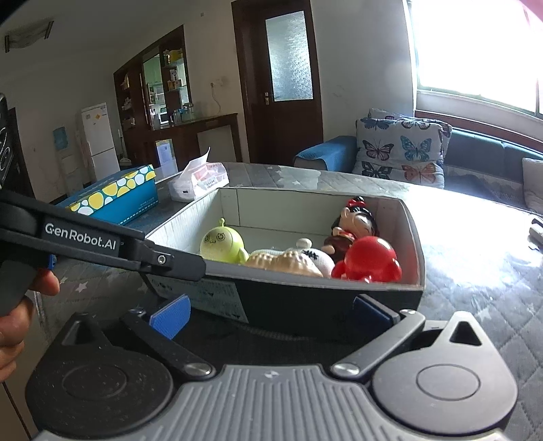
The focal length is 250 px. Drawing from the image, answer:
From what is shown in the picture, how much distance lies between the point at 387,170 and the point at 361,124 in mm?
366

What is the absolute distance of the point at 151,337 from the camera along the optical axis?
0.07m

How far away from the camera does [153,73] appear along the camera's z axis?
3.04 meters

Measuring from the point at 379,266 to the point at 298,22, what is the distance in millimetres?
2601

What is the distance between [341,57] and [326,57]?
0.13m

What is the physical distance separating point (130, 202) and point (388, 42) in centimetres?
195.1

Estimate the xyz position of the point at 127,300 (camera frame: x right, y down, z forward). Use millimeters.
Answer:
(-175, 78, 264)

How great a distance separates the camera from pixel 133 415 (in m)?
0.04

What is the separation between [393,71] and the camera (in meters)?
1.41

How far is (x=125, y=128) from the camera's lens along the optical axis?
3.60 meters

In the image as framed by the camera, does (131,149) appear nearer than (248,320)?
No

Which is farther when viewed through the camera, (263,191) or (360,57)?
(360,57)

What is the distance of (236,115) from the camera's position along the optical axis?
2356 mm

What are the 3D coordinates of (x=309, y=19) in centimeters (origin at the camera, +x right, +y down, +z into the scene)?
(31.4, -176.8, 149.3)

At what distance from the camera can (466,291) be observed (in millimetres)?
218

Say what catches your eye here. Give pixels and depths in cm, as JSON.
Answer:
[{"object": "open grey box", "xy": [412, 237], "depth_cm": 20.9}, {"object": "black-haired doll", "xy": [356, 221], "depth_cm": 28.2}, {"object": "yellow-green round toy", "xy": [222, 243], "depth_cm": 25.4}, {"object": "tissue pack", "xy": [203, 179], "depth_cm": 52.2}]

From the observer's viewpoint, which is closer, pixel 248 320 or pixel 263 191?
pixel 248 320

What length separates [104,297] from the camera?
0.27 metres
